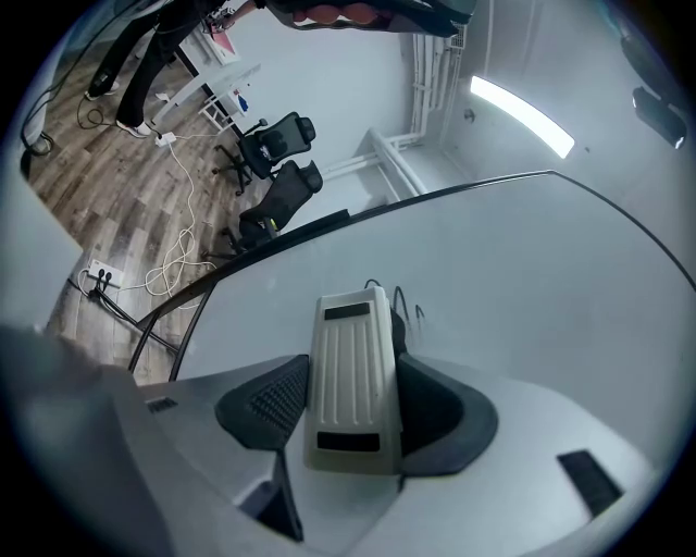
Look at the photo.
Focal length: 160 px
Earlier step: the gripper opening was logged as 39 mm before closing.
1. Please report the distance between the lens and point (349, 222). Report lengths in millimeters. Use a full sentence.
Point (349, 222) appears at a camera distance of 269 millimetres.
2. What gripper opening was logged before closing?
The logged gripper opening was 39 mm.
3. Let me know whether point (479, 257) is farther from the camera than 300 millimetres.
No.
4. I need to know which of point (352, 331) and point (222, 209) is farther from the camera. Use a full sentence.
Of point (352, 331) and point (222, 209), the one with the larger depth is point (222, 209).
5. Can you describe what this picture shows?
A fisheye view shows a gripper holding a pale ribbed block over a white table, in a room with a wood-look floor, office chairs, loose cables and a person's legs.
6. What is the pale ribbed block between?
The two dark gripper jaws.
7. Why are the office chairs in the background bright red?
They aren't red; they're black.
